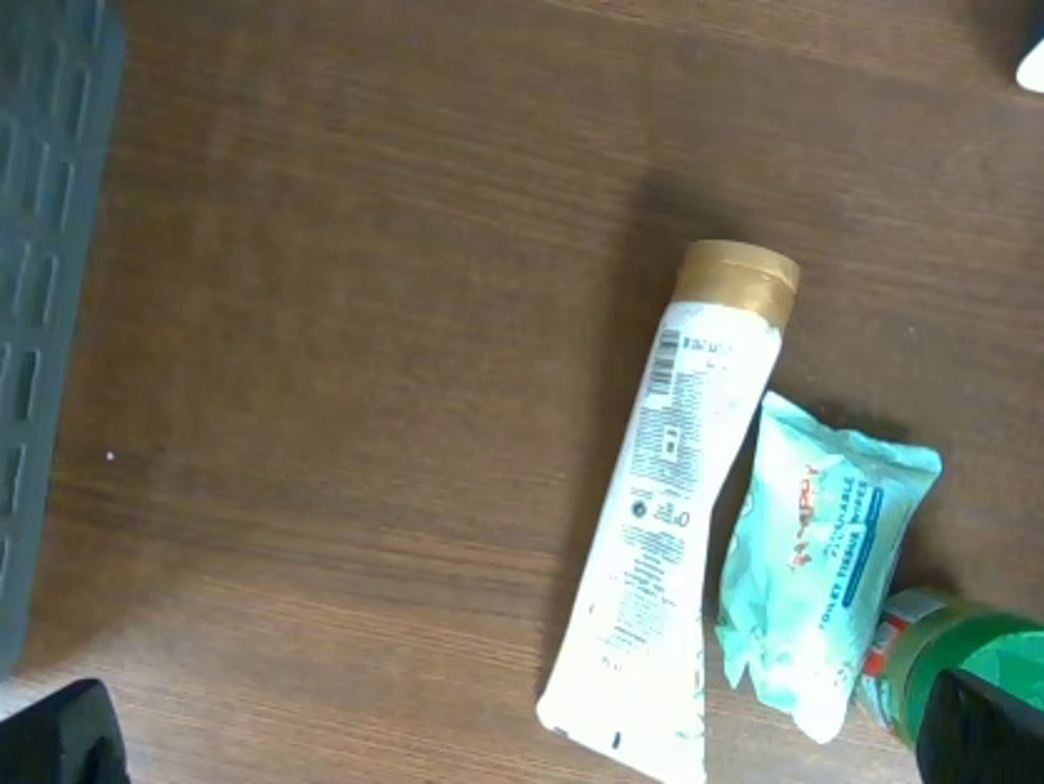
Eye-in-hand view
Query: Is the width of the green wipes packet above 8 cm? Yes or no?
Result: no
